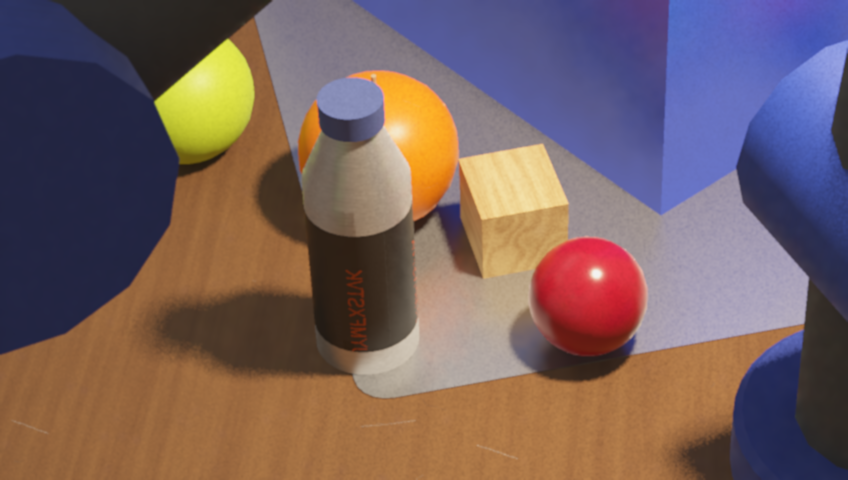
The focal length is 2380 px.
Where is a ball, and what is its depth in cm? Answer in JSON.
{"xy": [588, 296], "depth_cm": 110.4}
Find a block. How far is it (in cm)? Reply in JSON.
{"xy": [512, 209], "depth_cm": 116.4}
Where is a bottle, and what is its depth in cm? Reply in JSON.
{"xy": [360, 233], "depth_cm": 107.8}
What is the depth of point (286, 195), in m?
1.240
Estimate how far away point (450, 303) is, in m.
1.173
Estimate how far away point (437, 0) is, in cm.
129.1
